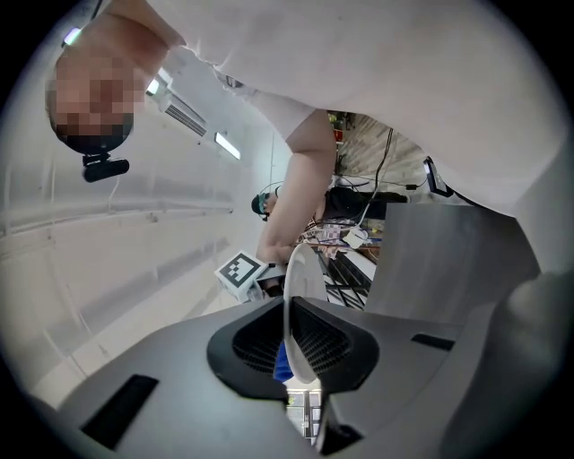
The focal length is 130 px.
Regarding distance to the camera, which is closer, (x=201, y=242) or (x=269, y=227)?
(x=269, y=227)

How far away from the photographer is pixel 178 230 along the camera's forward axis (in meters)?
2.302

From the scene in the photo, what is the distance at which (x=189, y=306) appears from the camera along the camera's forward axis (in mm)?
2603

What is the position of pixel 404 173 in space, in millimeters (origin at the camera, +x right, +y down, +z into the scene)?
(1582, -777, 1393)

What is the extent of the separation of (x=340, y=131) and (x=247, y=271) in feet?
16.883

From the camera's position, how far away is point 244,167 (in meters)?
4.033

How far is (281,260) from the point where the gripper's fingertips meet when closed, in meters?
0.146

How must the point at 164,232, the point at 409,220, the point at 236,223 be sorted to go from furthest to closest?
the point at 236,223, the point at 164,232, the point at 409,220

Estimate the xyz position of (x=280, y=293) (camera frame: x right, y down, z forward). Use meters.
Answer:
(-0.010, 0.099, 0.204)

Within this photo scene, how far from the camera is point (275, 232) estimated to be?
0.276 metres

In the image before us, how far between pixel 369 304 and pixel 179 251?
3182 millimetres

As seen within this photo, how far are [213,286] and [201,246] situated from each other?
4.646ft

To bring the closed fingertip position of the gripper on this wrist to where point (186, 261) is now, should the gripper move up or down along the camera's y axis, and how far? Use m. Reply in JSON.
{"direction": "down", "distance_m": 0.599}

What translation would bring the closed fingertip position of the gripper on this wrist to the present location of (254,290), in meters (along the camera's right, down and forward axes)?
(-0.059, 0.042, 0.095)

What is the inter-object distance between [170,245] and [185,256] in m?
0.479

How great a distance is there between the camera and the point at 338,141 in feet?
12.554

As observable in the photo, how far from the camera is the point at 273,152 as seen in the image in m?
4.027

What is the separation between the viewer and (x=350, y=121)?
3.094 meters

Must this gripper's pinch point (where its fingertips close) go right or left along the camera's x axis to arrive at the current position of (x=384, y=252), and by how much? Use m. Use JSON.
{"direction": "right", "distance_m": 0.614}

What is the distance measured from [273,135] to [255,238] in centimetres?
347.5

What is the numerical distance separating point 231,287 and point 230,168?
178.48 inches

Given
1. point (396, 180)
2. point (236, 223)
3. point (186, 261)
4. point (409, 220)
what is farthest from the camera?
point (236, 223)

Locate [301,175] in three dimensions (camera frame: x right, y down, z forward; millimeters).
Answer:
(30, -111, 255)

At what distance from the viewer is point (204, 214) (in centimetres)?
288.4

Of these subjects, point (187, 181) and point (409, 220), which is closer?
point (409, 220)

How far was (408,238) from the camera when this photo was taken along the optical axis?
553mm

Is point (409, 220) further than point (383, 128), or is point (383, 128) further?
point (383, 128)
